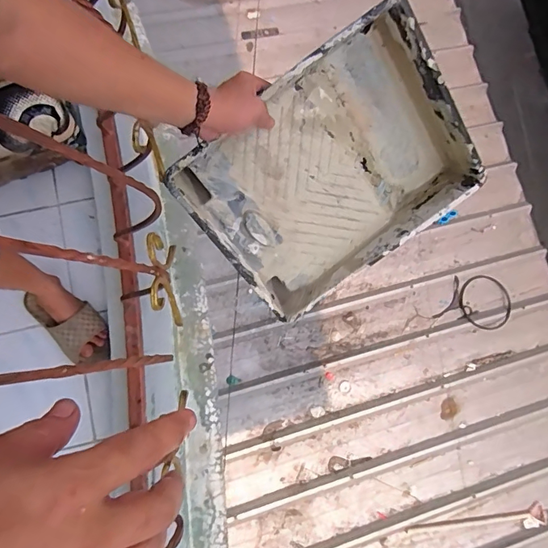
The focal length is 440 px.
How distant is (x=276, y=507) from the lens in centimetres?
193.5

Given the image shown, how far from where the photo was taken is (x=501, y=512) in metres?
2.17

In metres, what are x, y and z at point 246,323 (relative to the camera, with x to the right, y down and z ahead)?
(-0.133, 0.234, 2.072)

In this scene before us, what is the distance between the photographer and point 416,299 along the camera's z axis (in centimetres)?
228.0

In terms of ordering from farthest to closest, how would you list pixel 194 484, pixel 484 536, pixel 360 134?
pixel 484 536 → pixel 194 484 → pixel 360 134

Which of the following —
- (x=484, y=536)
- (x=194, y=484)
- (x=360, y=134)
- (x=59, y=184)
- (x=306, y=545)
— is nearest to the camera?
(x=360, y=134)

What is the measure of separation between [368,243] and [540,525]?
228.5 centimetres

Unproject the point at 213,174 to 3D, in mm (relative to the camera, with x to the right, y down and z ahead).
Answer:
(-80, -132, 579)

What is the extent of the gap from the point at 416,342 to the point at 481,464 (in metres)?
0.67

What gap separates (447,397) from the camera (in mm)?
2208

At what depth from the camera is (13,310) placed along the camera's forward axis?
3.667ft

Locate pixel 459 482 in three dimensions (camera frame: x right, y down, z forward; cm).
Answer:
(88.7, 100.0, 215.8)

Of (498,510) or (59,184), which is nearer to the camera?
(59,184)

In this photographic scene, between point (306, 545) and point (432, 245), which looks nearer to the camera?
point (306, 545)

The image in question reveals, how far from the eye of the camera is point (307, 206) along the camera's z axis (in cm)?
62.9

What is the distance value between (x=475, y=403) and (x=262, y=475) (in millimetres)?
1114

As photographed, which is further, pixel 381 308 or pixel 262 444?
pixel 381 308

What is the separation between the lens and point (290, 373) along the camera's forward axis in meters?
2.06

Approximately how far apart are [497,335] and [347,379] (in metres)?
0.85

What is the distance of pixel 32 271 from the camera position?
36.08 inches

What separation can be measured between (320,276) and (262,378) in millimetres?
1466

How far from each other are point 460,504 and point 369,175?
2.06m

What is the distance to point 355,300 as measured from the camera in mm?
2184
